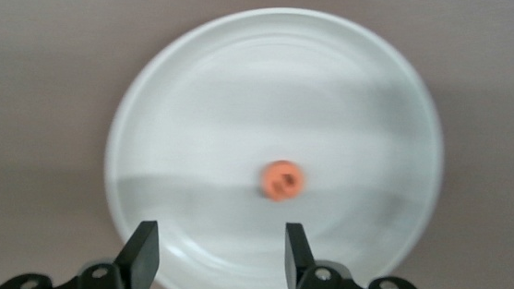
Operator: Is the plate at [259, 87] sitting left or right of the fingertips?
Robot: right
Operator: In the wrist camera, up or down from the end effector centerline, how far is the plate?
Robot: up by 6.7 centimetres
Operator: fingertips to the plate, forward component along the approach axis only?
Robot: 6.5 centimetres
